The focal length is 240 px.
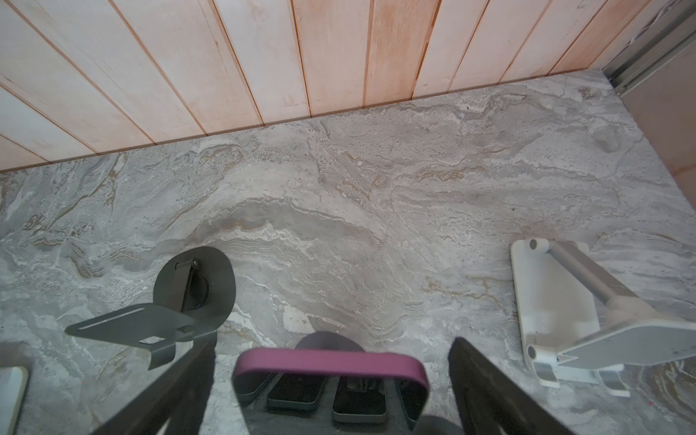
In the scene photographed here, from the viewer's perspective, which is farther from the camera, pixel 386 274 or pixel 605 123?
pixel 605 123

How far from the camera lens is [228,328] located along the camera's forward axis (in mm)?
233

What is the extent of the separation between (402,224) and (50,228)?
396 mm

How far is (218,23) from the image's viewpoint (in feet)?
0.71

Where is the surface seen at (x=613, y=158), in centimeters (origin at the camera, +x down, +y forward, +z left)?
(-5.7, 26.9, -31.5)

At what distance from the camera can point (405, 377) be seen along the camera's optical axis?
81 mm

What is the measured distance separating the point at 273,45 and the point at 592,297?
14.87 inches

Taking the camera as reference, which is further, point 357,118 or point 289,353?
point 357,118

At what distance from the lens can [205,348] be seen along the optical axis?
0.09 meters

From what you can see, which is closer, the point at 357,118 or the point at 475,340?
the point at 475,340

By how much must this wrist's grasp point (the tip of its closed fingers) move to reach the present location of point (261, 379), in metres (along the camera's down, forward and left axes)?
(0.003, -0.011, 0.023)

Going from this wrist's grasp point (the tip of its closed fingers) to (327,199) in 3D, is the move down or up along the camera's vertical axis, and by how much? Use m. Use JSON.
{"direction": "up", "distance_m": 0.065}

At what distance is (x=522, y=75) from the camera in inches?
12.70

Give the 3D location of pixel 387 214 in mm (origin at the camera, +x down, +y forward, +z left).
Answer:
(1, 262, -61)

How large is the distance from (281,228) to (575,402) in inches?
11.63

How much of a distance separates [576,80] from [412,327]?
35.5 cm

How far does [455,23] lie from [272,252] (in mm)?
291

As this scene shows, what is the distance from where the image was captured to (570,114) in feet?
0.95

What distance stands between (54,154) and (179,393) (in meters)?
0.40

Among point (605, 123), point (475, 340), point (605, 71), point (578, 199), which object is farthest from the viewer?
point (605, 71)

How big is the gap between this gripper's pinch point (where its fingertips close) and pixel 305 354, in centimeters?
1.4

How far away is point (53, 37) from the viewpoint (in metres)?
0.20

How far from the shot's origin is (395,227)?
0.842 feet

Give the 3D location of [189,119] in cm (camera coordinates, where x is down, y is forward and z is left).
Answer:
(-10.8, 29.9, 17.4)

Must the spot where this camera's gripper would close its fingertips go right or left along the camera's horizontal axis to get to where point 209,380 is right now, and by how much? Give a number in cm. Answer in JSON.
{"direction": "left", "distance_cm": 4.3}

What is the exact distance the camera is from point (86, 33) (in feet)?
0.68

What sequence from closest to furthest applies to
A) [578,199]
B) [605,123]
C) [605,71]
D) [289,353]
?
[289,353] < [578,199] < [605,123] < [605,71]
